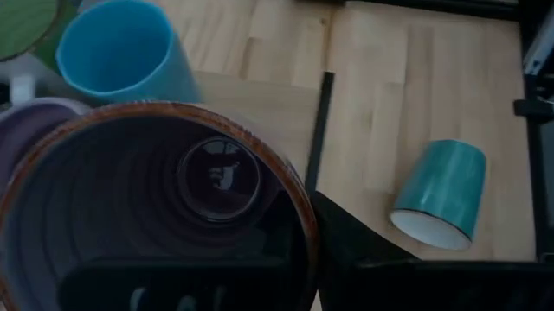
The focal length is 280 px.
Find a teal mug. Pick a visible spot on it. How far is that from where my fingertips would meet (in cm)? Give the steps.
Where the fingertips would meet: pixel (305, 207), depth ≈ 11.0 cm
Teal mug: pixel (435, 211), depth ≈ 31.5 cm
Ahead = object depth − fingertip depth = 31.5 − 11.0 = 20.5 cm
Right of the fingertips ≈ 16.7 cm
Down from the fingertips ≈ 4.0 cm
Total distance = √(ahead² + right² + down²) = √(20.5² + 16.7² + 4.0²) = 26.7 cm
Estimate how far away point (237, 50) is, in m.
0.49
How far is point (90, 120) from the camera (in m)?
0.08
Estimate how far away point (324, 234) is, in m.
0.08
